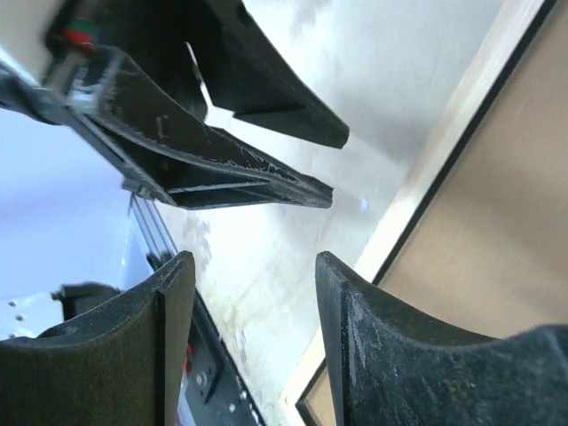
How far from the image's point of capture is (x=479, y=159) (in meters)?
0.178

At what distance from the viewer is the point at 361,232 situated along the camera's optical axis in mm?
245

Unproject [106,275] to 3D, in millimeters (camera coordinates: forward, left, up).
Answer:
(732, 350, -123)

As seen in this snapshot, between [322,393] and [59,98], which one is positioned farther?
[322,393]

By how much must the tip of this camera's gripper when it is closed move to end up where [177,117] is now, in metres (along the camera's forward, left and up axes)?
(-0.012, 0.027, 0.052)

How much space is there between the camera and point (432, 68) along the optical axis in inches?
8.05

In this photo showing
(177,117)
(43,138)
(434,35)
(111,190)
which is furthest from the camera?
(111,190)

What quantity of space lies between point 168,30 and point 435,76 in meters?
0.134

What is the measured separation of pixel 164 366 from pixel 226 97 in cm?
14.1

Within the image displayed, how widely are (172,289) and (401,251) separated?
0.141 meters

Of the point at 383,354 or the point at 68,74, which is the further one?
the point at 68,74

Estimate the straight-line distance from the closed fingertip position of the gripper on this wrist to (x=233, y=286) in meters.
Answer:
0.243

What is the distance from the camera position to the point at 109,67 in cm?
11.1

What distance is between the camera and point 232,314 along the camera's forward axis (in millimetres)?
386

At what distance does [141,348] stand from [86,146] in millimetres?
585

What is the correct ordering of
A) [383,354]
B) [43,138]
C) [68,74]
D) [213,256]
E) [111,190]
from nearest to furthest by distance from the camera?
[383,354], [68,74], [213,256], [43,138], [111,190]

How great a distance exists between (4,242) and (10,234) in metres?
0.017

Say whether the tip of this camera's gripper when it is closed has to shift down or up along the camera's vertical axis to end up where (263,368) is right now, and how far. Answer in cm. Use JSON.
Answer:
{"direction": "down", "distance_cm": 12.1}

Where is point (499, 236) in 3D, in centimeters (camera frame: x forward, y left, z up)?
(17.1, -9.2, -1.0)

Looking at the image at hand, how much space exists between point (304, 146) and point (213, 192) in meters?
0.112

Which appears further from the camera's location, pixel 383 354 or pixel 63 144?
pixel 63 144

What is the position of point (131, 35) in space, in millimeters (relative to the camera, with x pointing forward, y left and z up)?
(136, 55, 64)

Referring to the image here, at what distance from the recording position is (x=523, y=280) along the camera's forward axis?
0.534 feet

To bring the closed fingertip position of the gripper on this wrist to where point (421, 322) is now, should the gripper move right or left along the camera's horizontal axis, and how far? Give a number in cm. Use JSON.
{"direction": "right", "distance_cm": 4.0}

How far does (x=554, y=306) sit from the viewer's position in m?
0.154

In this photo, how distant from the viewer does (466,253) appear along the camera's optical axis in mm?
182

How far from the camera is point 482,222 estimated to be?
176 millimetres
